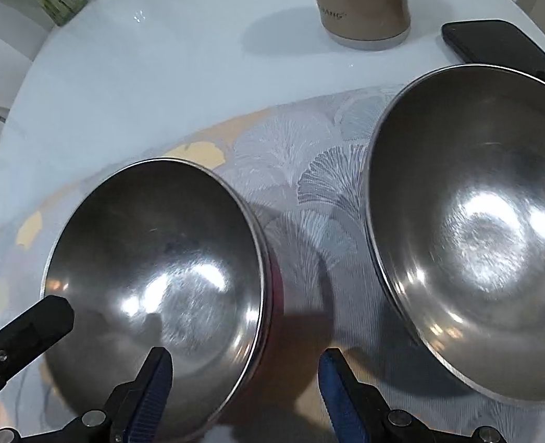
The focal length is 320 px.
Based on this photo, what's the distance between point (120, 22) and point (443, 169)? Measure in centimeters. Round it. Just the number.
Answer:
49
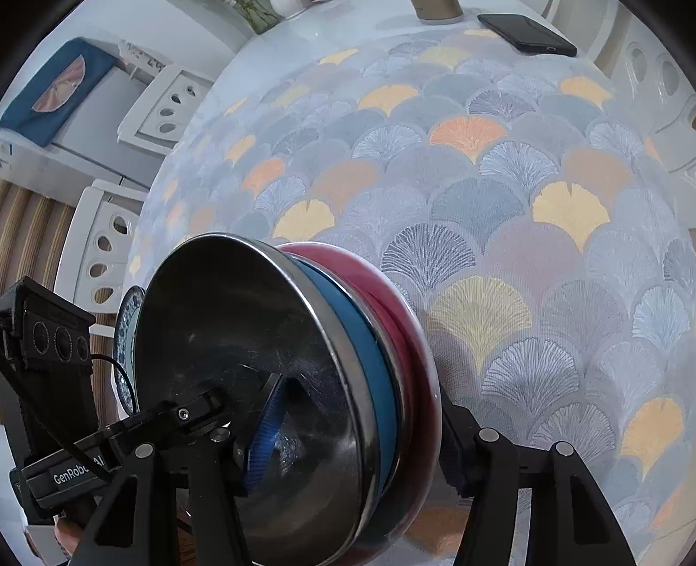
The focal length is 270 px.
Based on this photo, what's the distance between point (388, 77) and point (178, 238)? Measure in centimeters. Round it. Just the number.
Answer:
31
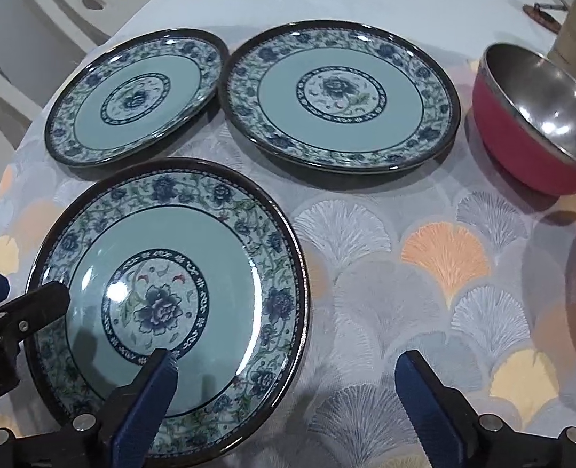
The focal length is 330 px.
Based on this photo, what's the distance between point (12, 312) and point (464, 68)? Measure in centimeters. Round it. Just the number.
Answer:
37
